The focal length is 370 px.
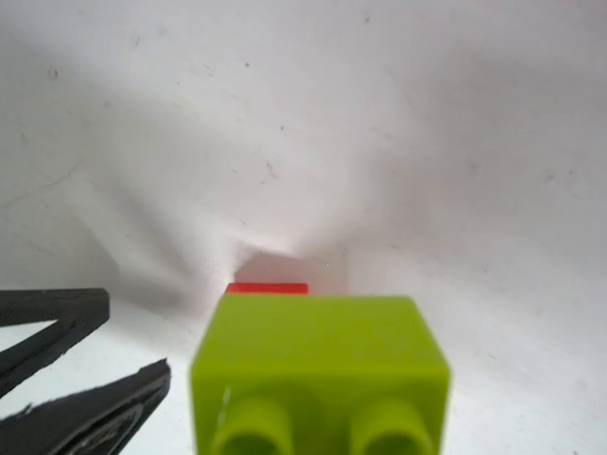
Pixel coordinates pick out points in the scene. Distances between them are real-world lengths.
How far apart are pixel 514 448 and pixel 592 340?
5.1cm

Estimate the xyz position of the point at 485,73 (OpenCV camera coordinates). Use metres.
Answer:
(0.057, -0.045, 0.117)

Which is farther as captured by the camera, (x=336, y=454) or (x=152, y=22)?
(x=152, y=22)

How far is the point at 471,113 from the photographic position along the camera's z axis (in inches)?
4.74

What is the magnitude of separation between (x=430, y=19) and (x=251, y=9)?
0.183 ft

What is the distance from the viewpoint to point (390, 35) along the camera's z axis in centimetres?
11.7

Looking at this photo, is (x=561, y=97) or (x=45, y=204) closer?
(x=561, y=97)

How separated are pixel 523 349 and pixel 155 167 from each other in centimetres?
14.9

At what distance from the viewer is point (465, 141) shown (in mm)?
123

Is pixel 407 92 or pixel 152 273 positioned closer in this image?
pixel 407 92

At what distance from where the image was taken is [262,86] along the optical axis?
0.405 feet

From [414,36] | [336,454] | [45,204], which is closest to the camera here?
[336,454]

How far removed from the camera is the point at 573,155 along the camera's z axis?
0.121 metres

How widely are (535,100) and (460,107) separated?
23 mm

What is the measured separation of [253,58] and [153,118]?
40 millimetres

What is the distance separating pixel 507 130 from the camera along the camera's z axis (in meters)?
0.121

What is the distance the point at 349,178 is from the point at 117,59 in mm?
87

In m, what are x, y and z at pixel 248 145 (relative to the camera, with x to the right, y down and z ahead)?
(-0.019, -0.026, 0.128)

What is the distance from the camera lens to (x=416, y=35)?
0.116 metres

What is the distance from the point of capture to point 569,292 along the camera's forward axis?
0.131 metres

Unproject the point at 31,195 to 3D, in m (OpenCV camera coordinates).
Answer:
(-0.103, -0.011, 0.140)

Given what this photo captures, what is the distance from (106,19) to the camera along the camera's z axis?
0.123 metres

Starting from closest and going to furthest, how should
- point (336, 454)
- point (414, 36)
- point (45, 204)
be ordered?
1. point (336, 454)
2. point (414, 36)
3. point (45, 204)
